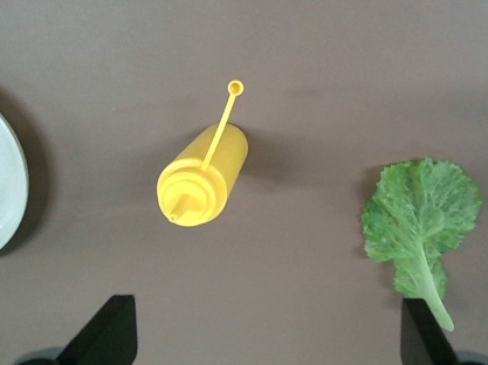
From the camera's view, which side of the green lettuce leaf should I push, left or right, to slide it away from the yellow squeeze bottle @ column 194, row 185?
Left

If image x increased to the left instead, would the x of the green lettuce leaf minus the x of the yellow squeeze bottle @ column 194, row 185 be positive or negative?
Negative

At a constant speed, which of the green lettuce leaf or the yellow squeeze bottle @ column 194, row 185 would the camera reach sooner if heading straight for it?
The yellow squeeze bottle

If the green lettuce leaf were put where the yellow squeeze bottle @ column 194, row 185 is and the yellow squeeze bottle @ column 194, row 185 where the green lettuce leaf is, would the yellow squeeze bottle @ column 194, row 185 be moving away from the camera?
Yes

